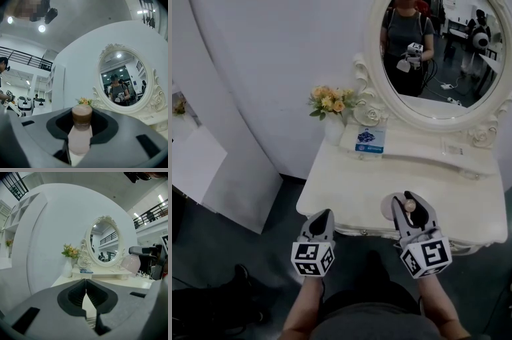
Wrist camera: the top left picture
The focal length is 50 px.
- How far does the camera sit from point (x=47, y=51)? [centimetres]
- 330.3 cm
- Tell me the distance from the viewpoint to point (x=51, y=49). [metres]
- 3.155 m
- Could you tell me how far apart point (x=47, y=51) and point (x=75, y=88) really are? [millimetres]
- 4999 mm
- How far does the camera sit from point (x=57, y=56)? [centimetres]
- 237.3 cm
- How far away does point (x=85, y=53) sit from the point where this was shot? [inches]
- 29.7 in
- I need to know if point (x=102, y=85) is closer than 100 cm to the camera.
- Yes
